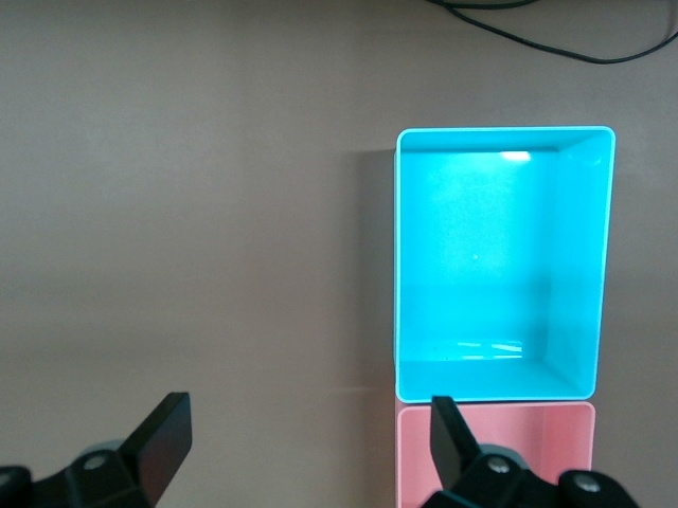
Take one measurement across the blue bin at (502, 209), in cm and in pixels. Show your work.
Actual size ≈ 24.5 cm
Opposite edges: (396, 264), (604, 265)
Size in pixels = √((604 - 396)² + (265 - 264)²) = 208 px
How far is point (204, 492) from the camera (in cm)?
61.2
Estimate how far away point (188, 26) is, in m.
0.524
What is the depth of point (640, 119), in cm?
53.6
